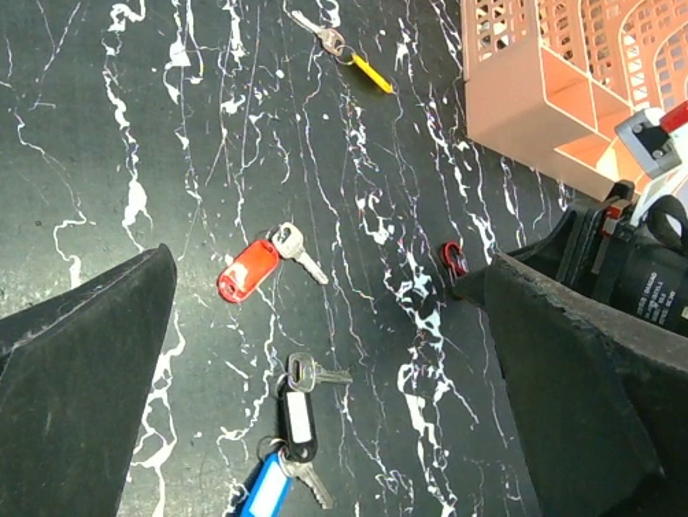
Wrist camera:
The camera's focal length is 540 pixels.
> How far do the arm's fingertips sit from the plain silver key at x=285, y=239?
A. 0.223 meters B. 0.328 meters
A
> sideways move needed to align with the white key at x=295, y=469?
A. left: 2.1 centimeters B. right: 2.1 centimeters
A
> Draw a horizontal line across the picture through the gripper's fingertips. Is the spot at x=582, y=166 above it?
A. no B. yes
B
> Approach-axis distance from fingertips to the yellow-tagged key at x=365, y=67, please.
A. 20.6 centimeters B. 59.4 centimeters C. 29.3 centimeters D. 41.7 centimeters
C
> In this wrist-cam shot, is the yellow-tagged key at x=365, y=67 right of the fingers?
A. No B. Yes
B
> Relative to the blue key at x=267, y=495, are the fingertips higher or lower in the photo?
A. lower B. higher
B
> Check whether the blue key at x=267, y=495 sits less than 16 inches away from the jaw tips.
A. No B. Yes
B
